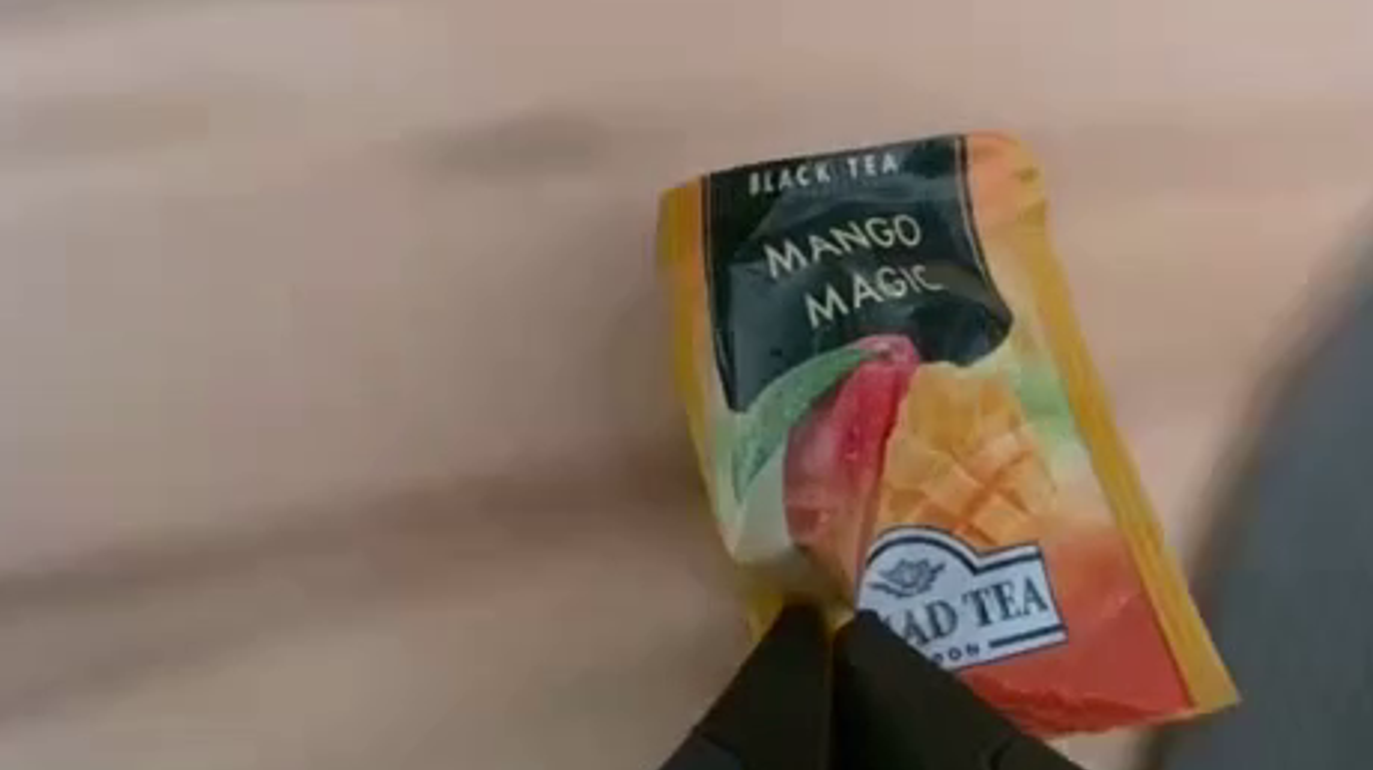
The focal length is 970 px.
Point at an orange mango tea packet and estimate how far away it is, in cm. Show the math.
Location: (929, 425)
Endpoints: (722, 534), (1101, 390)
Span in pixels = √((1101 − 722)² + (534 − 390)²) = 405 px
True span ≈ 4.4 cm
Distance = focal length × true span ÷ span in pixels = 970 × 4.4 ÷ 405 = 10.5 cm
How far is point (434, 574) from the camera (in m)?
0.10
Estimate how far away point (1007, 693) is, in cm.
10.0
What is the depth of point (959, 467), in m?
0.10
